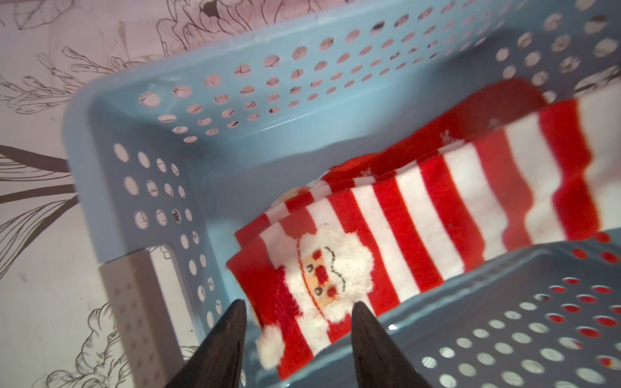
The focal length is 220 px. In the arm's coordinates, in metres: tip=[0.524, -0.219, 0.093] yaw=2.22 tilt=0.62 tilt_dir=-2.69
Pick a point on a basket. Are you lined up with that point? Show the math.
Basket: at (195, 135)
Going straight down, the gripper lands at: (293, 293)
Offset right in the image ≈ -0.062 m
Offset up in the image ≈ 0.089 m
Image right, in the arm's axes = (cos(yaw), sin(yaw)) = (cos(2.22), sin(2.22)) = (-0.605, 0.797)
Image up, in the arm's axes = (-sin(yaw), cos(yaw)) = (-0.797, -0.605)
Move = offset right · image right + offset up · image up = -0.062 · (-0.605, 0.797) + 0.089 · (-0.797, -0.605) = (-0.033, -0.103) m
Target = tip + move = (0.524, -0.219) + (-0.033, -0.103) = (0.491, -0.322) m
Length of the move = √((-0.033)² + (-0.103)²) = 0.108 m
Lined up (within 0.02 m)? 0.108 ≥ 0.02, so no
